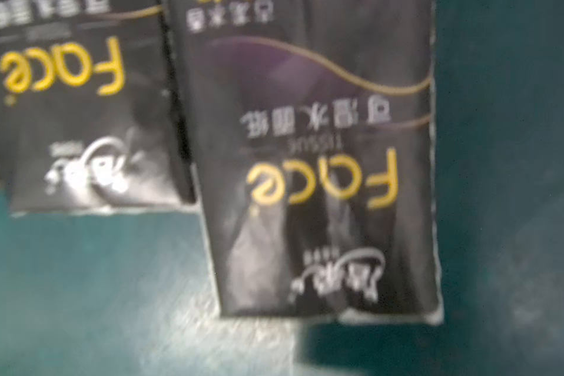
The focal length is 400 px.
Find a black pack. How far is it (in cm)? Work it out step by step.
Location: (302, 38)
Edge pixels: (192, 150), (433, 130)
Size in the image = √((433 − 192)² + (150 − 130)²) = 242 px
Physical size ≈ 4.5 cm
Distance from the camera = focal length × physical size ÷ size in the image = 400 × 4.5 ÷ 242 = 7.4 cm
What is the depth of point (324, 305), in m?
0.078
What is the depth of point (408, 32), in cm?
6.4
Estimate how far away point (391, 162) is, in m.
0.069
